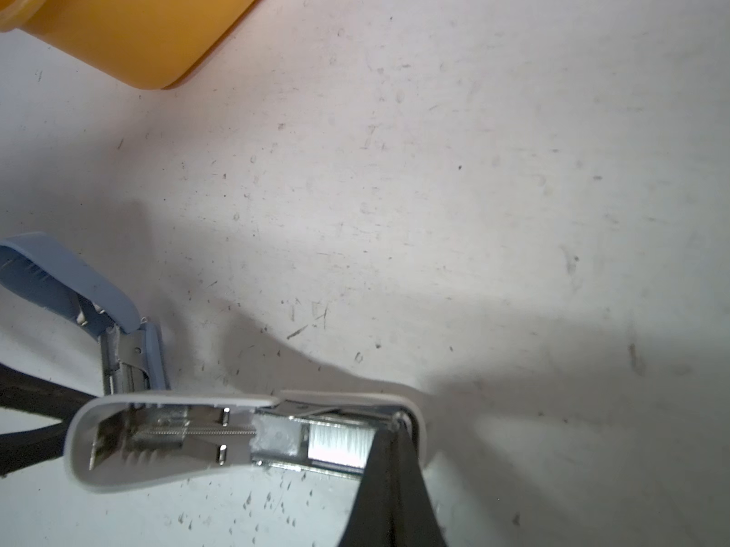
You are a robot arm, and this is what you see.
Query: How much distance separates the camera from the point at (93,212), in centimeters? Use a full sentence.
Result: From where the picture was taken, the point at (93,212) is about 22.0 centimeters away.
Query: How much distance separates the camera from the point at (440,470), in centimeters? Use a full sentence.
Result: From where the picture was taken, the point at (440,470) is about 10.5 centimeters away.
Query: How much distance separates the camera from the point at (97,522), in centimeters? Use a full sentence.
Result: From where the picture was taken, the point at (97,522) is about 18.1 centimeters away.
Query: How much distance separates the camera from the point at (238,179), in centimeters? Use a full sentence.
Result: From where the picture was taken, the point at (238,179) is about 16.3 centimeters away.
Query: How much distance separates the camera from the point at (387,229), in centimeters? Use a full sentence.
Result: From where the picture was taken, the point at (387,229) is about 12.2 centimeters away.
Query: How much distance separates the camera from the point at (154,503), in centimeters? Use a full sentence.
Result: From where the picture was taken, the point at (154,503) is about 16.4 centimeters away.
